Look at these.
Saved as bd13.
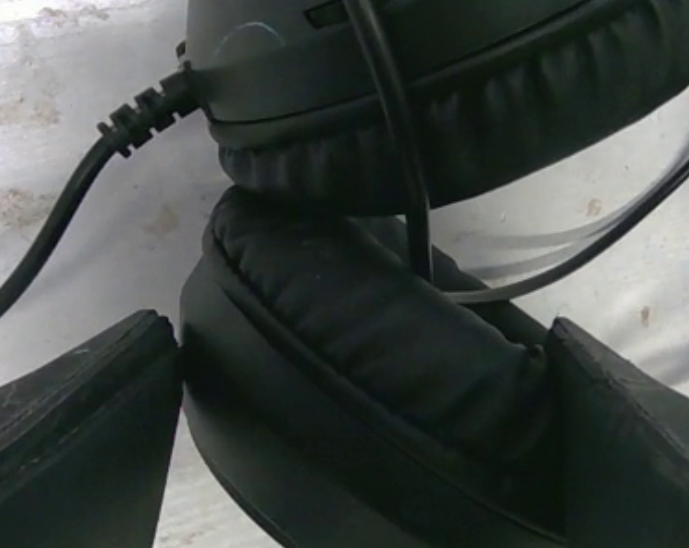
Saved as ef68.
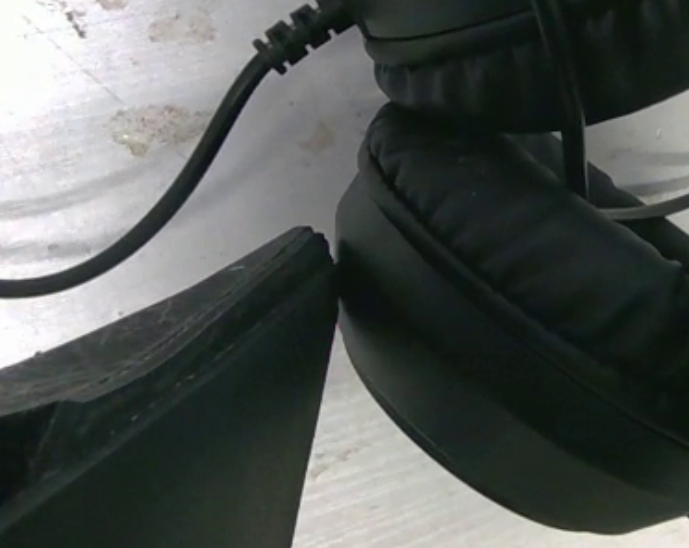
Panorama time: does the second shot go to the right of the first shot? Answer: no
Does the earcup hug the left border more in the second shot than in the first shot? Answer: no
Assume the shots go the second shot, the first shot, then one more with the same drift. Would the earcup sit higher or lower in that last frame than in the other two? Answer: lower
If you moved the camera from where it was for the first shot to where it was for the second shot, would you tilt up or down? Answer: down
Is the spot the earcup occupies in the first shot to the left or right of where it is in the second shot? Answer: left
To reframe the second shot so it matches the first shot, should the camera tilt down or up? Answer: up
